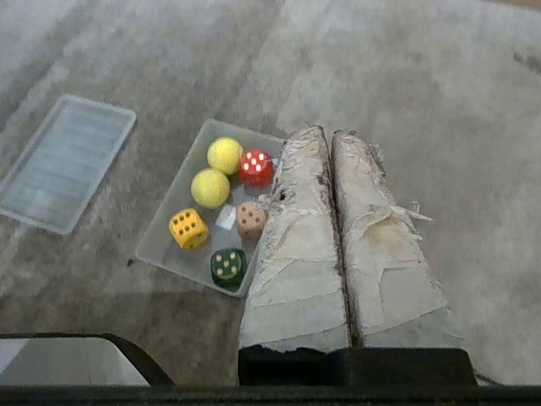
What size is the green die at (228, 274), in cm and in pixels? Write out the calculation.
Physical size ≈ 6.2 cm
Opposite edges: (228, 248), (228, 289)
Size in pixels = 289 - 248 = 41 px
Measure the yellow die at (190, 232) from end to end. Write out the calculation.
Physical size ≈ 6.5 cm
Opposite edges: (176, 214), (200, 245)
Size in pixels = sqrt((200 - 176)^2 + (245 - 214)^2) = 39 px
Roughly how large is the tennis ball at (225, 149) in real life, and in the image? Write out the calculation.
Physical size ≈ 6.1 cm
Opposite edges: (219, 170), (230, 137)
Size in pixels = sqrt((230 - 219)^2 + (170 - 137)^2) = 35 px
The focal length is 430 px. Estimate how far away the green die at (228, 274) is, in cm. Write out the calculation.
Depth = focal length * physical size / size in pixels = 430 * 6.2 / 41 = 65.0 cm
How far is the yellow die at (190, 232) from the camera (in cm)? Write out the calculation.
Depth = focal length * physical size / size in pixels = 430 * 6.5 / 39 = 71.7 cm
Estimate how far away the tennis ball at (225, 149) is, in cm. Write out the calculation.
Depth = focal length * physical size / size in pixels = 430 * 6.1 / 35 = 74.9 cm
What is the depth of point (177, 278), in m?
0.72
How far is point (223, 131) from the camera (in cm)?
79.5
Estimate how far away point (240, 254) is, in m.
0.68
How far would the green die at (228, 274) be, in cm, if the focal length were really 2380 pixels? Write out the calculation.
Depth = focal length * physical size / size in pixels = 2380 * 6.2 / 41 = 359.9 cm
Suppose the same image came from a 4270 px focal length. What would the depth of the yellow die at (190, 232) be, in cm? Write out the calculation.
Depth = focal length * physical size / size in pixels = 4270 * 6.5 / 39 = 711.7 cm
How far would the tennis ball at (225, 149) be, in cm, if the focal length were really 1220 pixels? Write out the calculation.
Depth = focal length * physical size / size in pixels = 1220 * 6.1 / 35 = 212.6 cm
